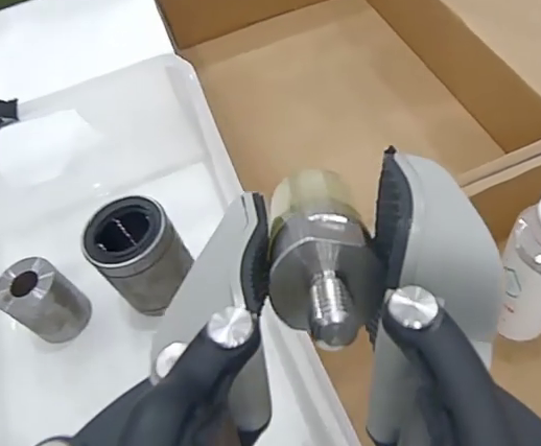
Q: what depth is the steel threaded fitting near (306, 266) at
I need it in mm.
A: About 110mm from the camera.
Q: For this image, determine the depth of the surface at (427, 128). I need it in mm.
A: It's 395mm away.
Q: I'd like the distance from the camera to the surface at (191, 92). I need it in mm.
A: Its depth is about 331mm.
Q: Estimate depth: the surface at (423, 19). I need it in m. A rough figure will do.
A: The depth is 0.42m.
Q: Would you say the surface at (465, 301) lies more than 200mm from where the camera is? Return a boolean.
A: false
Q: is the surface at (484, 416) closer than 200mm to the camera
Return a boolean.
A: true
